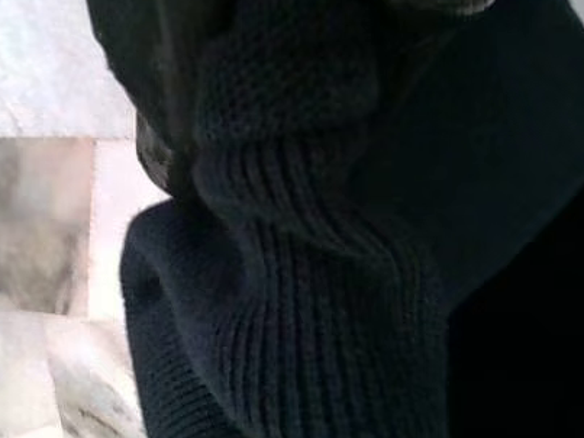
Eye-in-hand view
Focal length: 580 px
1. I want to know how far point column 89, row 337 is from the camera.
Approx. 0.937 metres
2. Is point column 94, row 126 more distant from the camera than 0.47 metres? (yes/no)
Yes
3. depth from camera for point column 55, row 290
Approx. 0.924 metres
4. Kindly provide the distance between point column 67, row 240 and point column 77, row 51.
Approx. 0.292 metres
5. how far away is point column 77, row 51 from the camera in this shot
Approx. 0.801 metres
